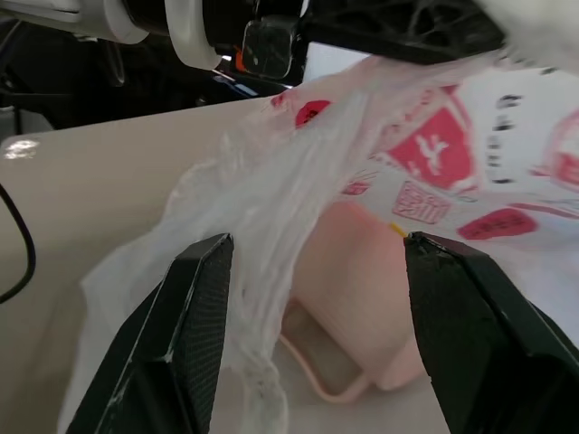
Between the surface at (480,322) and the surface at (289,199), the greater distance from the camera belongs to the surface at (289,199).
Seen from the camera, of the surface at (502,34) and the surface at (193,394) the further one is the surface at (502,34).
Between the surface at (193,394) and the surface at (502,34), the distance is 119 millimeters.
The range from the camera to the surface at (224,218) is 107 millimeters.
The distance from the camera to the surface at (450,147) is 146 millimeters.
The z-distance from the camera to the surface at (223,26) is 125 millimeters.
